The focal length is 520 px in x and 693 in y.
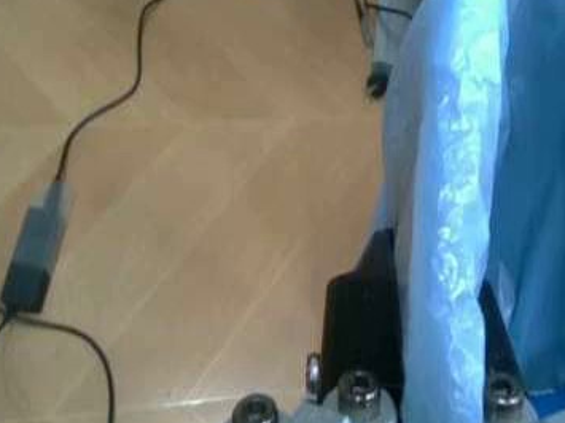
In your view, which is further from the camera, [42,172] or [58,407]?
[42,172]

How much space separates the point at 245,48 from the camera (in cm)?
107.3

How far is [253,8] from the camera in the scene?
3.651ft

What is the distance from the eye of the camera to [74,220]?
93.2 centimetres

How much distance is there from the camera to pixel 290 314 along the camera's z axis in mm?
872

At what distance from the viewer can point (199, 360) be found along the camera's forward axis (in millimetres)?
844

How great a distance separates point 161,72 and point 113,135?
0.134 metres

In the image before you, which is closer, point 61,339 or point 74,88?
point 61,339

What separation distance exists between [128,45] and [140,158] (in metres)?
0.198

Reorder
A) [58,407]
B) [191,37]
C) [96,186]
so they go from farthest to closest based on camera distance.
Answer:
1. [191,37]
2. [96,186]
3. [58,407]

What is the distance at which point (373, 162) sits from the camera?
0.984 m

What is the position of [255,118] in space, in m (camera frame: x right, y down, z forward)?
(-0.046, -0.133, 1.014)

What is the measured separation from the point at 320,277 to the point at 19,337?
480mm

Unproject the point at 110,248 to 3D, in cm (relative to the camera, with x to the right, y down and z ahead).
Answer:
(-28.3, 4.9, 91.5)

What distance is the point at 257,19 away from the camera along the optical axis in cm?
110.1

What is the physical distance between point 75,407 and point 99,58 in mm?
505

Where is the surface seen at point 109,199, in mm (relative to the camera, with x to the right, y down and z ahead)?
(-295, -14, 948)

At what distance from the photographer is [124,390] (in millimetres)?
827

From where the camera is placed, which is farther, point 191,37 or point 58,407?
point 191,37

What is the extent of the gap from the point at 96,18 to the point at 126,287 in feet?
1.448

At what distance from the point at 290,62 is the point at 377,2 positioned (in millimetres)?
203

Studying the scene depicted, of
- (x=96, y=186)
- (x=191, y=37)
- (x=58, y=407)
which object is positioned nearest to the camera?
(x=58, y=407)

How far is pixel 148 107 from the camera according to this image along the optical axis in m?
1.020
